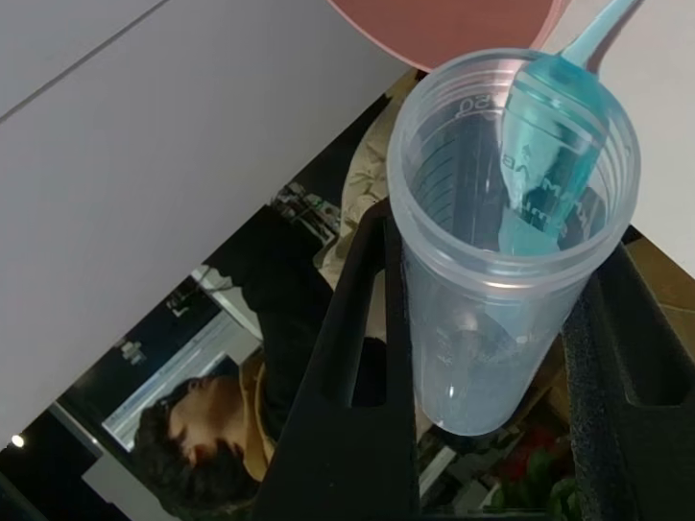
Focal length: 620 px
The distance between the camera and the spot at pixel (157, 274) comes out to 25.9 inches.
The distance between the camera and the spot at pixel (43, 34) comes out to 13.1 inches.
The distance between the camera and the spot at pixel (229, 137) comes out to 22.4 inches.
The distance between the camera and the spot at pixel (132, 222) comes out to 21.4 inches.
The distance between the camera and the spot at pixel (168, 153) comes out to 20.1 inches.
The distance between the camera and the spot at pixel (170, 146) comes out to 19.9 inches.
